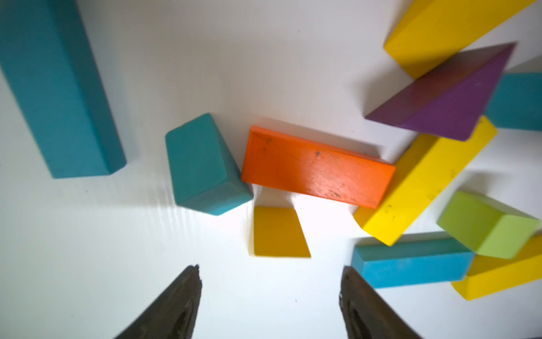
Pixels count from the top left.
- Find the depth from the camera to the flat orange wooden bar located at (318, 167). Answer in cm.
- around 10.7 centimetres
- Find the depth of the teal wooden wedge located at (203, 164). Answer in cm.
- around 9.6 centimetres
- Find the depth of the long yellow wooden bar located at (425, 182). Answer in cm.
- around 11.8 centimetres
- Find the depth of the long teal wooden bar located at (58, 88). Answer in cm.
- around 8.3 centimetres
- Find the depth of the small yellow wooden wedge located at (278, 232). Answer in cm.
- around 10.9 centimetres
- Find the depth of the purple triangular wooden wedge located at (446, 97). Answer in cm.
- around 8.6 centimetres
